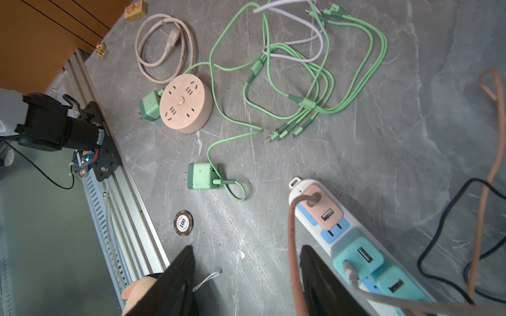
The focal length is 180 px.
gap between jaw tips and the power strip at (371, 251)? Approximately 134 mm.
